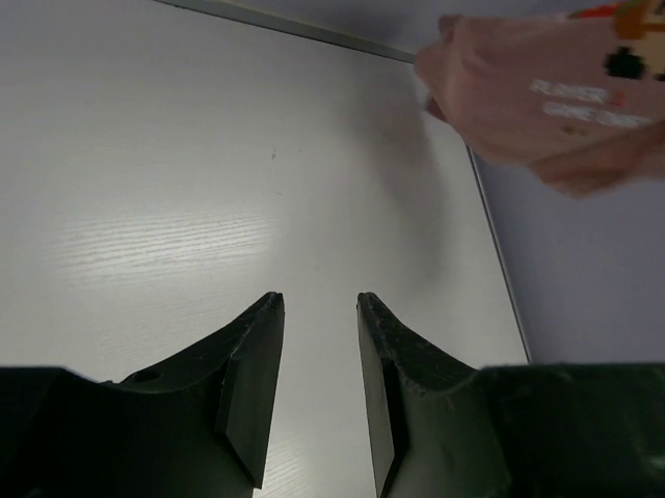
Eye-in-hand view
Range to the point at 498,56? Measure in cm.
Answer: Its depth is about 48.8 cm.
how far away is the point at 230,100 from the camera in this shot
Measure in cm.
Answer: Looks like 50.1 cm.
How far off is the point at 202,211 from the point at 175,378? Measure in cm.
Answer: That's roughly 40.2 cm.
